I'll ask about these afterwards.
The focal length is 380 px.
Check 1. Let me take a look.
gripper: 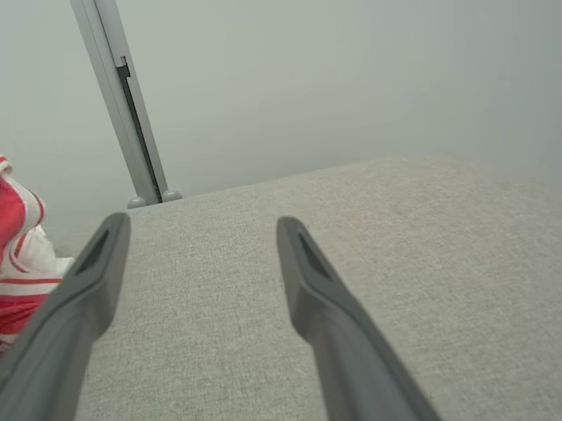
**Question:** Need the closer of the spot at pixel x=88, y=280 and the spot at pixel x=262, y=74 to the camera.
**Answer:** The spot at pixel x=88, y=280 sits closer.

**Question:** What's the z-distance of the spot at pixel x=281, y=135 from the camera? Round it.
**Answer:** Around 68 cm.

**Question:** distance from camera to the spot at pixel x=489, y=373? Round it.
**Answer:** The camera is 21 cm from the spot at pixel x=489, y=373.

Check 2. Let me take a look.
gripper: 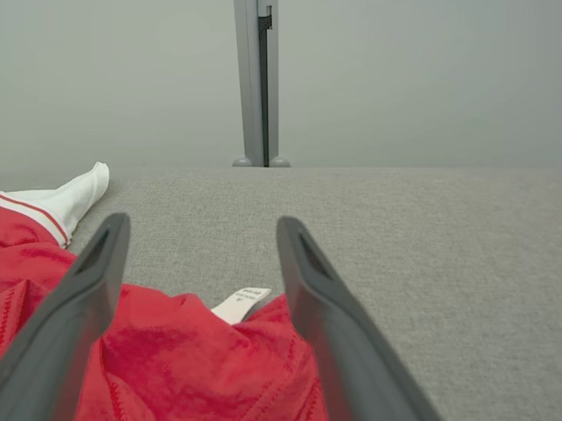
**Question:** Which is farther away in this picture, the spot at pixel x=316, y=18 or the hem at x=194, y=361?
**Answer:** The spot at pixel x=316, y=18, by depth.

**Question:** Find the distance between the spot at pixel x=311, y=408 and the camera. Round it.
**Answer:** It's roughly 17 cm from the lens.

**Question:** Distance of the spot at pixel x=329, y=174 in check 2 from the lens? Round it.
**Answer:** The depth is 40 cm.

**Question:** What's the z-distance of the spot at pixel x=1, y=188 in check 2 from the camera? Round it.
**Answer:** 38 cm.

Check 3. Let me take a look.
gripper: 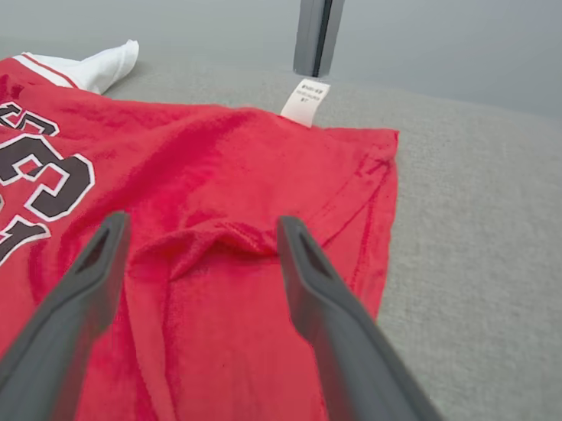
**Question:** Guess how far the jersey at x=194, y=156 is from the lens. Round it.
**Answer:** The jersey at x=194, y=156 sits about 22 cm away.

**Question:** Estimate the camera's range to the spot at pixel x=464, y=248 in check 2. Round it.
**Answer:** Looks like 29 cm.

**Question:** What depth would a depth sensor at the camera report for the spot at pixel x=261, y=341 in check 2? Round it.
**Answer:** It's 18 cm away.

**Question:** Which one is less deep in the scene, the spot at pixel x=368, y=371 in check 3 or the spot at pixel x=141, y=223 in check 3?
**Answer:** It looks like the spot at pixel x=368, y=371 in check 3 is nearer.

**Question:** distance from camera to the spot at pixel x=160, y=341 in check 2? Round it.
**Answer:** Close to 17 cm.

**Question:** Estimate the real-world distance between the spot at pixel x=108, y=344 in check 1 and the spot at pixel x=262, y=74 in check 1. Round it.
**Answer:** Close to 51 cm.

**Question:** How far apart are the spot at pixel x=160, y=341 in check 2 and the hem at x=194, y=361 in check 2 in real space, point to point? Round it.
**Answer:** 2 cm

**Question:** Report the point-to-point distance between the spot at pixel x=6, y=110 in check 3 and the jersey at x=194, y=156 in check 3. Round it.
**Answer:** I'd say 15 cm.

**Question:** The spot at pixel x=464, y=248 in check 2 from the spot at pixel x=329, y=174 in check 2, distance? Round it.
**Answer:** I get 15 cm.

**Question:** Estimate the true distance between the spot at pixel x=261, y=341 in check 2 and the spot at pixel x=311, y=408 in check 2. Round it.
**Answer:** My estimate is 4 cm.

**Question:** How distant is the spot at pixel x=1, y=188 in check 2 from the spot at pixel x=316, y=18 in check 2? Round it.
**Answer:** approx 50 cm

